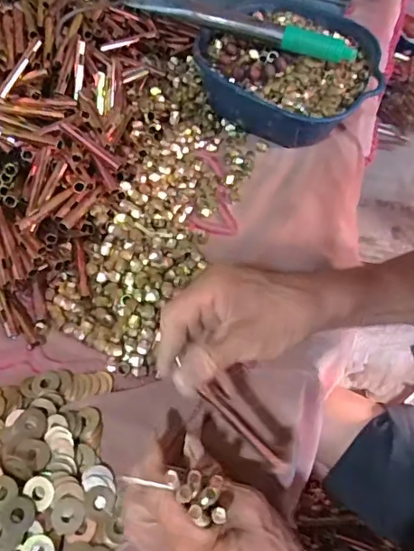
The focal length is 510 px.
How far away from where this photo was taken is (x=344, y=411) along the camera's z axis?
580mm

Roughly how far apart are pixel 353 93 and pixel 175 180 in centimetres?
23.7

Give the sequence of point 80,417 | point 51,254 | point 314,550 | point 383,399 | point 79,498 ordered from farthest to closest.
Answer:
point 383,399 > point 314,550 > point 51,254 > point 80,417 > point 79,498

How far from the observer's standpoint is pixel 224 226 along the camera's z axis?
0.57 metres

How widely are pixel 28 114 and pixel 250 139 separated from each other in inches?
11.05

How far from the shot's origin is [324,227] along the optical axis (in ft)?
1.89

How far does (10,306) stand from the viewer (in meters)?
0.50

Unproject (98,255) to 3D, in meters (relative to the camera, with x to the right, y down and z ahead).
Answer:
(-0.113, -0.022, 0.516)

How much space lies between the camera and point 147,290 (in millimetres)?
490

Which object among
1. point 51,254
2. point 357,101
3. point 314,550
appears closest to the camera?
point 51,254

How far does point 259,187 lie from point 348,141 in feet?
0.45

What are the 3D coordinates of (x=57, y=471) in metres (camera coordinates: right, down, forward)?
(-0.121, 0.156, 0.416)

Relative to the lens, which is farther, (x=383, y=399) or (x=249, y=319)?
(x=383, y=399)

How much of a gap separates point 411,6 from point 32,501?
5.032 ft

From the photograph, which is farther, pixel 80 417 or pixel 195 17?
pixel 195 17

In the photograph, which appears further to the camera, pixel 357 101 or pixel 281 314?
pixel 357 101

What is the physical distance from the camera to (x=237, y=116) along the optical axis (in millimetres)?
633

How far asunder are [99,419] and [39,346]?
9.6 cm

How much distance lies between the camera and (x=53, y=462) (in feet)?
1.39

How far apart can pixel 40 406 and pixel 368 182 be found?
103.9 cm

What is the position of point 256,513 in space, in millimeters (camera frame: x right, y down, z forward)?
(33, 161, 360)

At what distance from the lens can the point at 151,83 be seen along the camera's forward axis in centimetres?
62.8

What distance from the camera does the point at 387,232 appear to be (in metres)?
1.19
